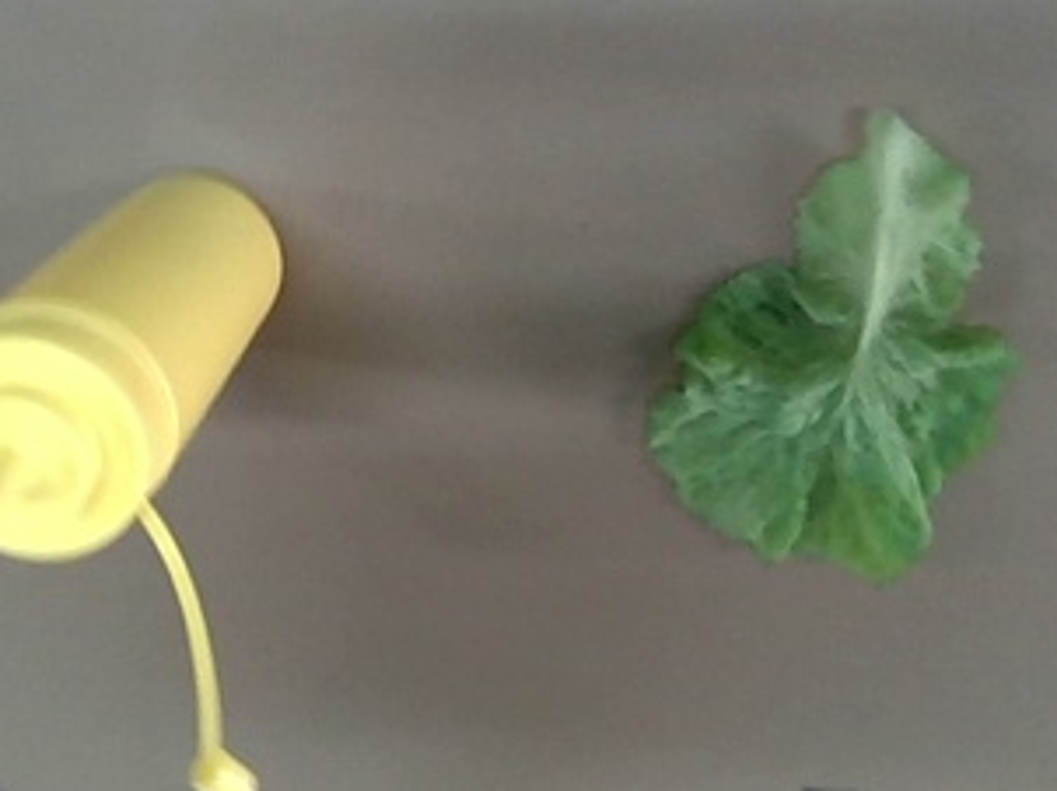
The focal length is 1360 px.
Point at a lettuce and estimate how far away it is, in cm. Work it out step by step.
Location: (841, 379)
Opposite edges: (745, 542), (962, 171)
Span in pixels = sqrt((962 - 745)^2 + (542 - 171)^2) = 430 px
Physical span ≈ 15.6 cm
Depth = focal length * physical span / span in pixels = 1360 * 15.6 / 430 = 49.3 cm
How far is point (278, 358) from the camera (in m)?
0.505
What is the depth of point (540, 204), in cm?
47.6
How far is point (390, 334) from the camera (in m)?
0.498
